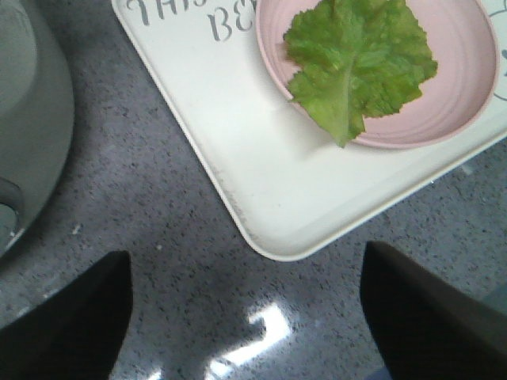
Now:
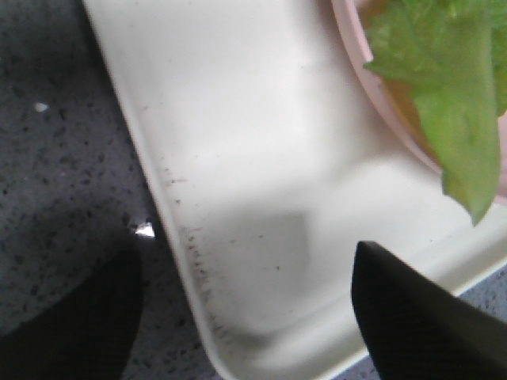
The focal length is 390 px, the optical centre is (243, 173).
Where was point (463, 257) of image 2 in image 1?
[395, 191]
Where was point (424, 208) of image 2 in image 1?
[361, 167]
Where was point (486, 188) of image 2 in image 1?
[343, 131]
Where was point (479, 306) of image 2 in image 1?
[423, 222]
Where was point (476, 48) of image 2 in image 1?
[341, 80]
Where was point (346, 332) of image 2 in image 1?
[323, 233]
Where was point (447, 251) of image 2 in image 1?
[384, 189]
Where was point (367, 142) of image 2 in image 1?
[316, 138]
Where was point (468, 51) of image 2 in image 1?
[336, 82]
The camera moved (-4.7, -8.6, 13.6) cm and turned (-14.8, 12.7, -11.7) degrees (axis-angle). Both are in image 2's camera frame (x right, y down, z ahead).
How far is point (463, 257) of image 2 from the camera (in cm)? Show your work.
Same point in image 1: (395, 191)
Lens distortion: small
With the camera's turn undone = (395, 191) rotated by (14.8, -12.7, 11.7) degrees = (307, 112)
Parallax in x = 307 − 463 = -156 px
Pixels from centre = 307 − 243 = 64 px
Depth = (focal length × move right − pixels from centre × move ahead) ÷ parallax = (390 × (-4.7) − 64 × 13.6) ÷ (-156) = (-1833 − 870.4) ÷ (-156) = -2703.4 ÷ (-156) = 17.3 cm
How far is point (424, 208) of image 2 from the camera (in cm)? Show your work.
Same point in image 1: (361, 167)
Lens distortion: small
With the camera's turn undone = (361, 167) rotated by (14.8, -12.7, 11.7) degrees = (283, 82)
Parallax in x = 283 − 424 = -141 px
Pixels from centre = 283 − 243 = 40 px
Depth = (focal length × move right − pixels from centre × move ahead) ÷ parallax = (390 × (-4.7) − 40 × 13.6) ÷ (-141) = (-1833 − 544) ÷ (-141) = -2377 ÷ (-141) = 16.9 cm
